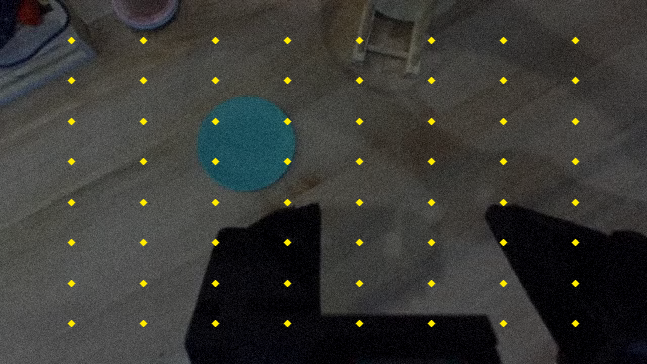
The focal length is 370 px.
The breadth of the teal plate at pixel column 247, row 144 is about 115 millimetres.
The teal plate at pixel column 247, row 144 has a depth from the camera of 437 millimetres.
